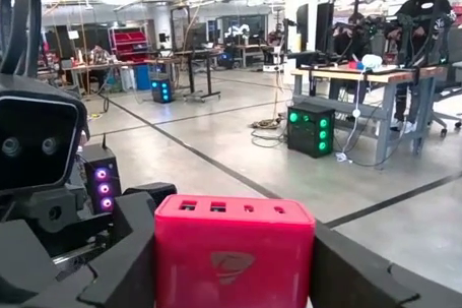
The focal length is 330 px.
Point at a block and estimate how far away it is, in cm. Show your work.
Location: (233, 274)
Edges: (157, 278), (309, 284)
Span in pixels = √((309 - 157)² + (284 - 278)²) = 152 px
Real span ≈ 4.3 cm
Depth = focal length · real span / span in pixels = 330 · 4.3 / 152 = 9.3 cm
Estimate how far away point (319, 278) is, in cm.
9.0
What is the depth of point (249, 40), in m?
6.034
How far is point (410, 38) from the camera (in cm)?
288.2
